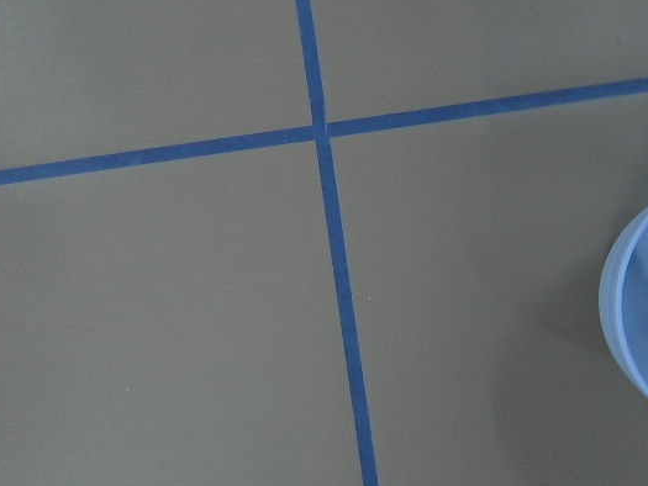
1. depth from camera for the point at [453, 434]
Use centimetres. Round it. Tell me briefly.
The point at [453, 434] is at a depth of 38 cm.
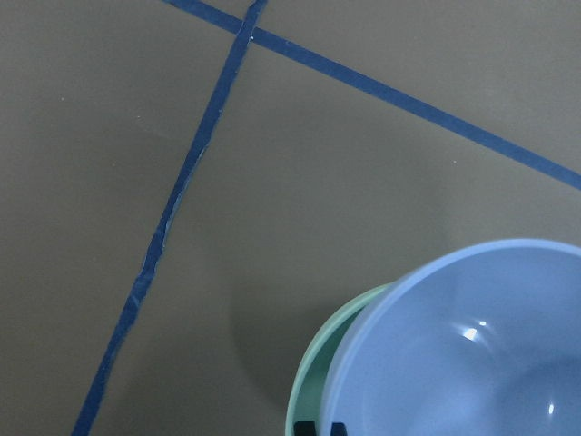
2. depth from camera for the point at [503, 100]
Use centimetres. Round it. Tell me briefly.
The point at [503, 100] is at a depth of 28 cm.
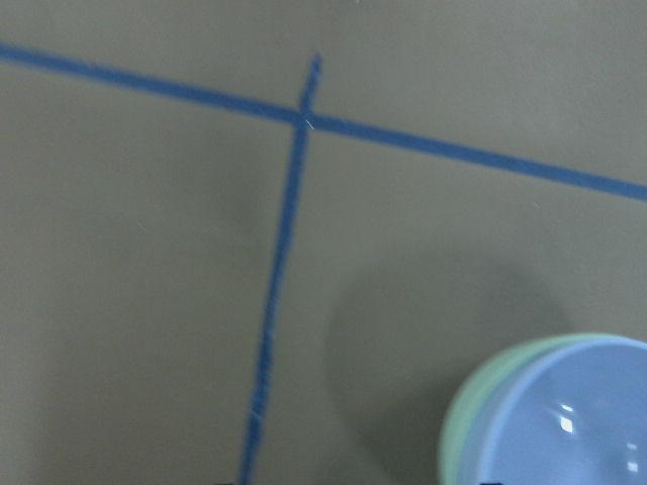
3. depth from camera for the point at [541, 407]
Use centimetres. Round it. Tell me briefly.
The point at [541, 407] is at a depth of 28 cm.
